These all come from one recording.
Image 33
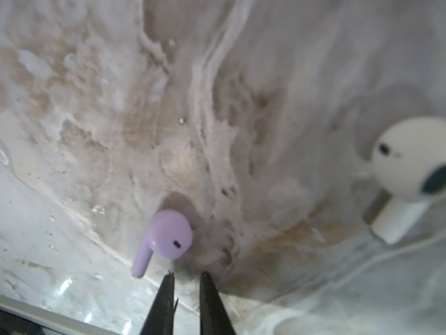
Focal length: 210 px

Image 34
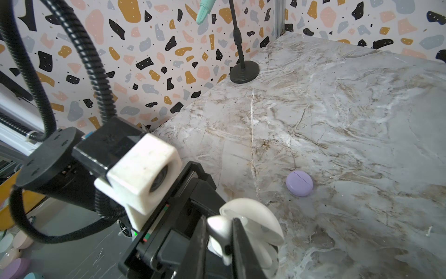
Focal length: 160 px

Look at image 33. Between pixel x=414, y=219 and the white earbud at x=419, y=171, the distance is 2.5 centimeters.
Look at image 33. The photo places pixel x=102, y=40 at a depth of 5.5 centimeters.
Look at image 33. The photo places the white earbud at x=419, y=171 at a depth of 4.6 centimeters.
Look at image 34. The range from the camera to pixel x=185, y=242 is 11.8 centimeters.
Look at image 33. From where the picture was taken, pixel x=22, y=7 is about 5.3 centimeters away.
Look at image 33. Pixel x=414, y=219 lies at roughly 6.4 centimeters from the camera.
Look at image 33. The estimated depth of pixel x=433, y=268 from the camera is 7.3 centimeters.
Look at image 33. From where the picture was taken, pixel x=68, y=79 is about 6.1 centimeters away.
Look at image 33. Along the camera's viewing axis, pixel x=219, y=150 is 6.5 centimeters out.
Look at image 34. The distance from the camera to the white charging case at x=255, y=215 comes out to 11.1 centimeters.
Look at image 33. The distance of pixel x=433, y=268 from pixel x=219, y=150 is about 6.9 centimeters.
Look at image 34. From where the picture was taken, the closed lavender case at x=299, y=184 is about 31.5 centimeters away.
